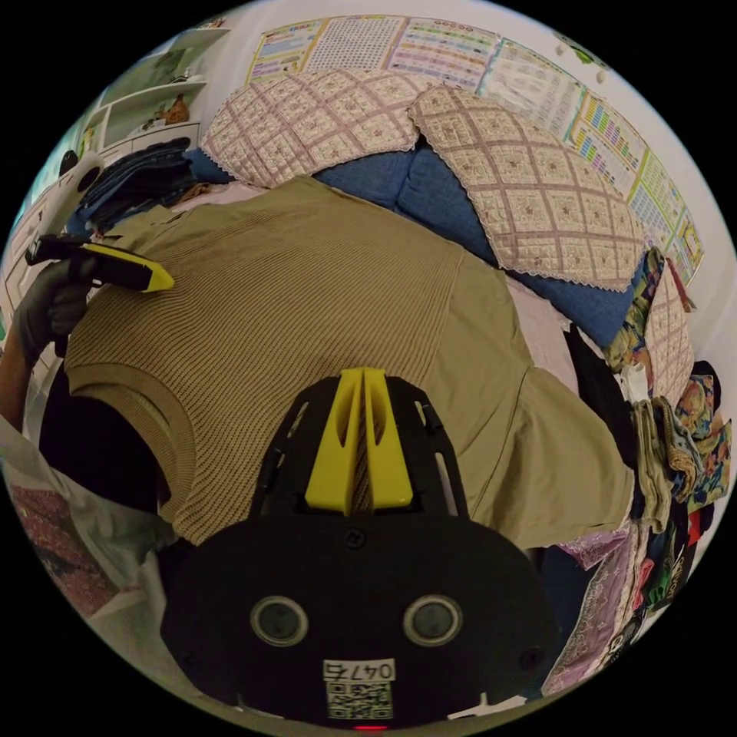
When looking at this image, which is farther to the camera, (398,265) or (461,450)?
(398,265)

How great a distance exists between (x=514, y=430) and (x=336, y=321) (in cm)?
28.3

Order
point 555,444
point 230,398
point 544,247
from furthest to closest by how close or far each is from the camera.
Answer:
point 544,247 → point 555,444 → point 230,398

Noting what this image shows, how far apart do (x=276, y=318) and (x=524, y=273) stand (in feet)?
2.520

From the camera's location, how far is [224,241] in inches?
12.38

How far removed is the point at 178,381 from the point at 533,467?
1.465 ft

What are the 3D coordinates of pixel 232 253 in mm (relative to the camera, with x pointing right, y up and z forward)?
(-245, 213, 300)

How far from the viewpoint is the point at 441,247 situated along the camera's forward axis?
1.729ft

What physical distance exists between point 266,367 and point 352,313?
0.445ft

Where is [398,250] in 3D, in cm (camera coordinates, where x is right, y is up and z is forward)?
(6.0, 28.0, 44.1)

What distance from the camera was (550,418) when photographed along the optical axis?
0.264m

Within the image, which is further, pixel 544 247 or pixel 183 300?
pixel 544 247

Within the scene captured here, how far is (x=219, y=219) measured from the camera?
0.347 m

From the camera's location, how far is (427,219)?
1.944ft

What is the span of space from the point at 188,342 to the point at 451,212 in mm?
749

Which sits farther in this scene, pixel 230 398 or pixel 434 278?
pixel 434 278

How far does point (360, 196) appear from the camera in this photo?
1.927 feet

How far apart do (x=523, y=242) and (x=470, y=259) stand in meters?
0.209

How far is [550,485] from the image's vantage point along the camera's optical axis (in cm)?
23.3

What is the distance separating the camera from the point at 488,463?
233mm

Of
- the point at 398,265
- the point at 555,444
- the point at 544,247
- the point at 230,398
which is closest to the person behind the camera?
the point at 230,398

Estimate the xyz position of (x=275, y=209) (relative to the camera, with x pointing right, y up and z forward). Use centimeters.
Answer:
(-24.8, 42.5, 42.7)

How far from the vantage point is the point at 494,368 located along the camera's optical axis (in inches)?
11.71
